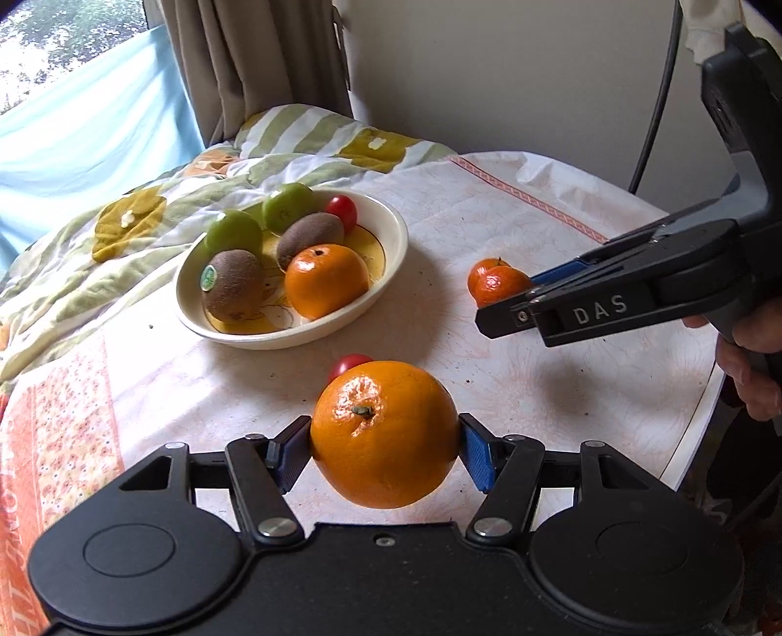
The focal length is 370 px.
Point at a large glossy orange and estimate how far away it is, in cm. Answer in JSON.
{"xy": [384, 433], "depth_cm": 11.8}
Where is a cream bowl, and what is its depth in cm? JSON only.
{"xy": [379, 217], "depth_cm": 31.3}
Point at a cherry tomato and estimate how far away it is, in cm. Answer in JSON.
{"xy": [340, 206], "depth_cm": 31.1}
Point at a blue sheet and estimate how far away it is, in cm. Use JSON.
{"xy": [115, 124], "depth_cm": 92.0}
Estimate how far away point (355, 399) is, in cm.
12.7
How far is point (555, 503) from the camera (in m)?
0.165
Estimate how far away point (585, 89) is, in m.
0.597
